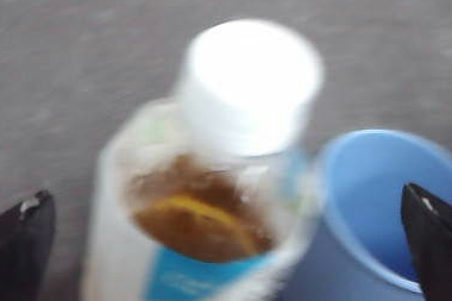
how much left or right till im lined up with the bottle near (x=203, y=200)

left by 8mm

